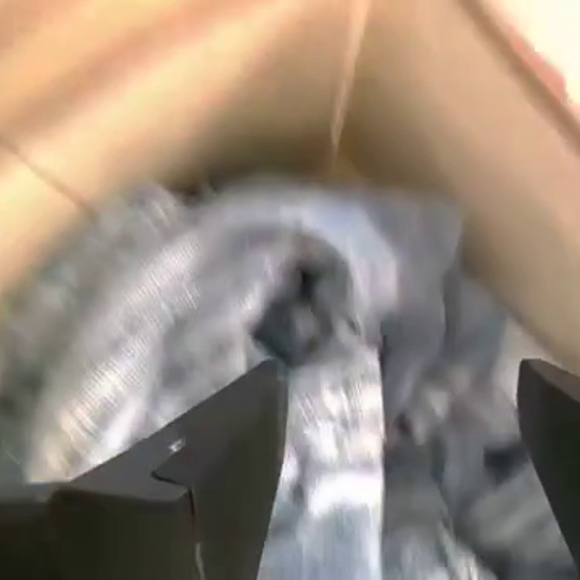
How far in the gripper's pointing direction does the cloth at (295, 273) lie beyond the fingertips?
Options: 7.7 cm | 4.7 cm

7.7 cm

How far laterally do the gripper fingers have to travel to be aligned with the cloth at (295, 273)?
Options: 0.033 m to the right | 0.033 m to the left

0.033 m to the left

